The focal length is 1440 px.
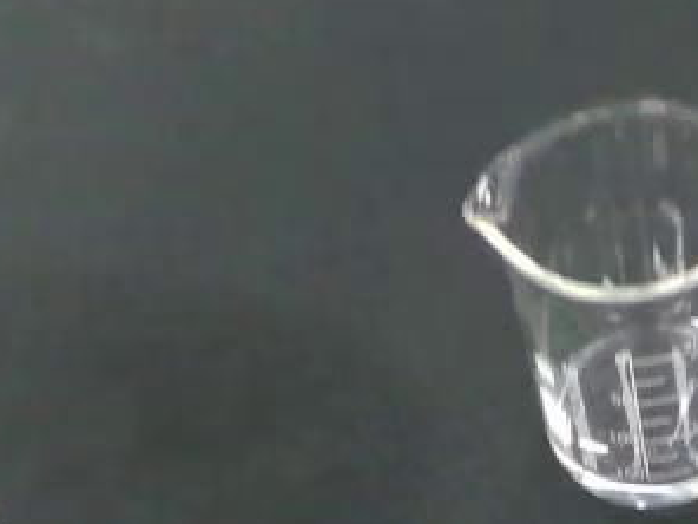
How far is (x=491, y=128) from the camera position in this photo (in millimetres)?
517

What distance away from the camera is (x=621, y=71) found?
1.711 feet

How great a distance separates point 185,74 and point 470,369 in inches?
7.87

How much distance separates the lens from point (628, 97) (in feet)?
1.68

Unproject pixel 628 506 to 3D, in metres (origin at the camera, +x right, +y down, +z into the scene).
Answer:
(0.078, 0.068, 0.395)

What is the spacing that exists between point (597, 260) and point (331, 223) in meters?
0.14

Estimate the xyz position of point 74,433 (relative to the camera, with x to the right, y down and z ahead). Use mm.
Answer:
(-86, 54, 466)

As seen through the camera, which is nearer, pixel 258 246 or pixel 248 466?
pixel 248 466

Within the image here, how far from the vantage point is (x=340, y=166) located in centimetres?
52.2

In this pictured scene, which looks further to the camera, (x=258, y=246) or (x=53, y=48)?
(x=53, y=48)

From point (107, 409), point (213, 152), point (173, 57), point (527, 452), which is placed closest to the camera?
point (527, 452)

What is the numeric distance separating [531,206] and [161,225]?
18.9 cm

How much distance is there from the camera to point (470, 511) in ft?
1.34

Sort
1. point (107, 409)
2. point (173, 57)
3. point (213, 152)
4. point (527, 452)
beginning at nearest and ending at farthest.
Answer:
point (527, 452)
point (107, 409)
point (213, 152)
point (173, 57)

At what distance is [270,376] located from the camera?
1.514ft

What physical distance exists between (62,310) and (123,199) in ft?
0.17

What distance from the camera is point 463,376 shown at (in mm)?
442

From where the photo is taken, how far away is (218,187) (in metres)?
0.53

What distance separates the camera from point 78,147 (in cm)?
56.3

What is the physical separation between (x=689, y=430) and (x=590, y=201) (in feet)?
0.22

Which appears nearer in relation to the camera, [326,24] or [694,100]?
[694,100]

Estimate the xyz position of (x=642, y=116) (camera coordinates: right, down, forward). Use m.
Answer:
(0.075, -0.037, 0.366)
